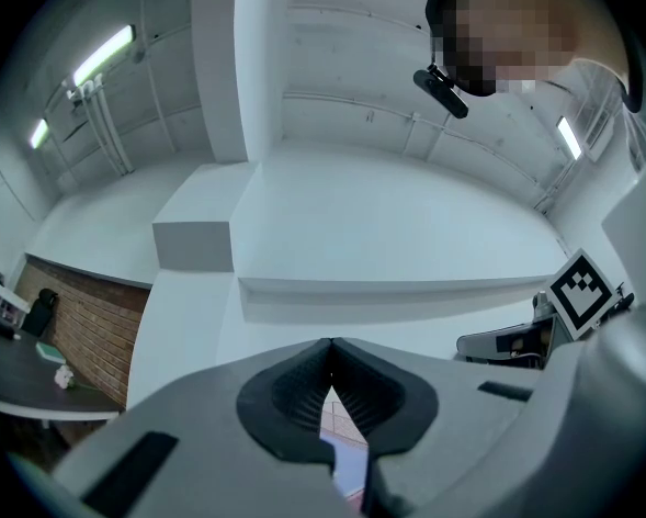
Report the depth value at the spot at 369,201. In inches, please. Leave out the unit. 40.4
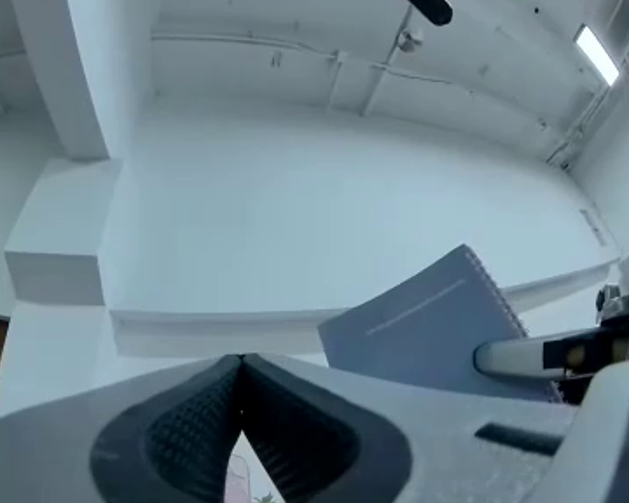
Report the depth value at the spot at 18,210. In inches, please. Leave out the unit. 32.2
